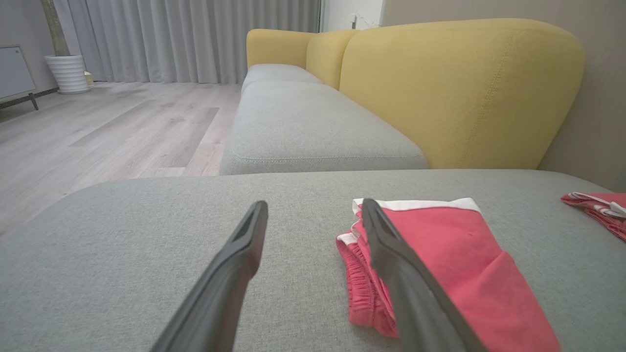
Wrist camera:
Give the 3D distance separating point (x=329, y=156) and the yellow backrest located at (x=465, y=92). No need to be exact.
It comes to 38 cm.
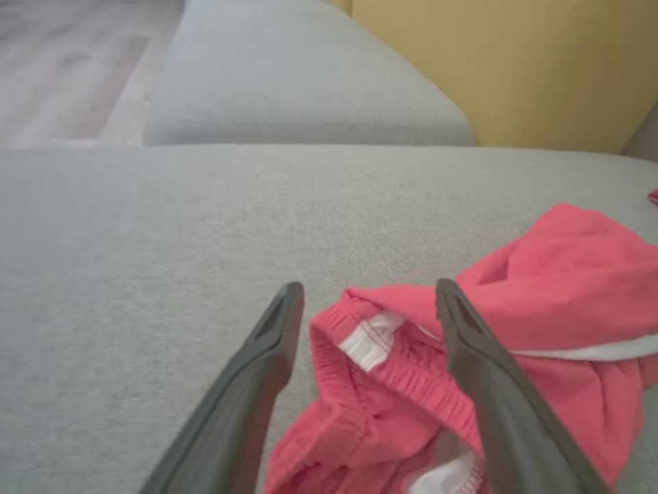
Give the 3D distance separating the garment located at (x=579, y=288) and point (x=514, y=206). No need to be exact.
It comes to 18 cm.
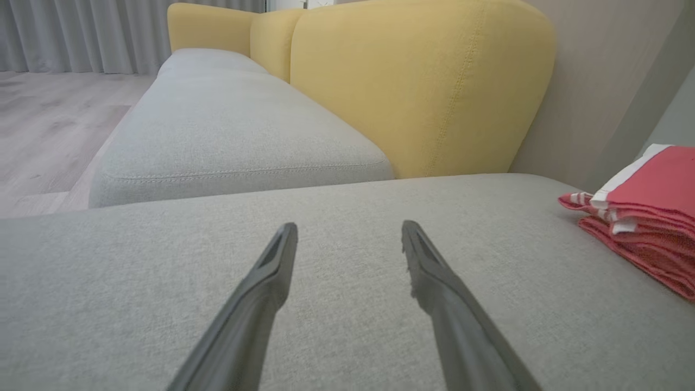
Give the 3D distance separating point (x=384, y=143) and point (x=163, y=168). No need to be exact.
It comes to 49 cm.
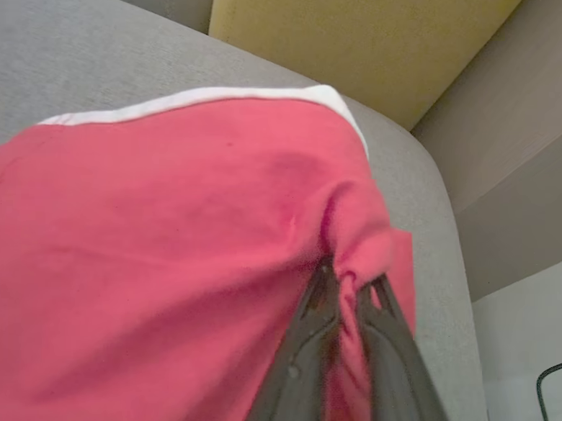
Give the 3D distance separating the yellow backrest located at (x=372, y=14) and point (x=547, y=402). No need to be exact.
It comes to 60 cm.
